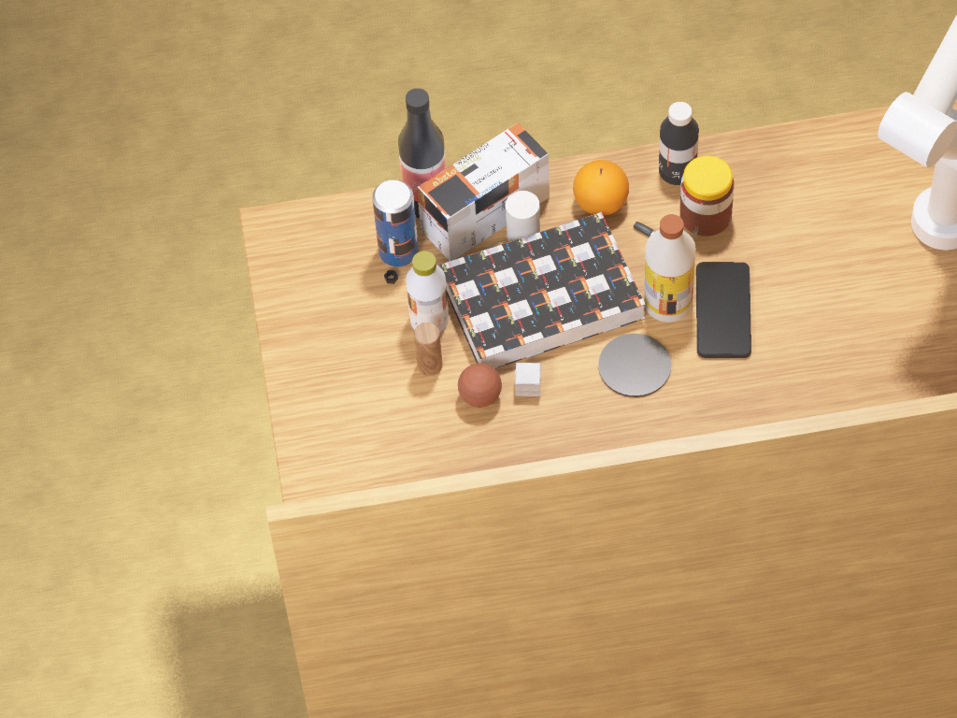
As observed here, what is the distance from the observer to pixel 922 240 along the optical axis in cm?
370.0

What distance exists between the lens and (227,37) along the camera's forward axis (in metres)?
4.90

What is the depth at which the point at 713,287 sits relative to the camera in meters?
3.67

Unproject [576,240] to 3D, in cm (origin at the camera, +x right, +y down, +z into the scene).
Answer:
(12.9, -15.6, 368.5)

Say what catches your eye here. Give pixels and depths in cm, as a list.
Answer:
- jar (707, 195): 364.2 cm

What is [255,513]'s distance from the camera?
4.40m

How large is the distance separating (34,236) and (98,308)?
187 mm

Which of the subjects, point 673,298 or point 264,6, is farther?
point 264,6

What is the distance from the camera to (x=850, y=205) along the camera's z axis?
12.278 ft

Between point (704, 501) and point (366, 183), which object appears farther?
point (366, 183)

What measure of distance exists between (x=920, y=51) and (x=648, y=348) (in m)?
1.41

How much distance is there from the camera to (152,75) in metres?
4.86

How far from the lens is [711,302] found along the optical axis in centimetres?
366.0

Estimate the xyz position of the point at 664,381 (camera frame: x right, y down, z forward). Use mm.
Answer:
(239, 29, 3604)

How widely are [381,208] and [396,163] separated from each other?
3.767ft

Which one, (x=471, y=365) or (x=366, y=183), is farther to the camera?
(x=366, y=183)

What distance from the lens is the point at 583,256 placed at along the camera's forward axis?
3671 millimetres

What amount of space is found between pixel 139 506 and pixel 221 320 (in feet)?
1.19
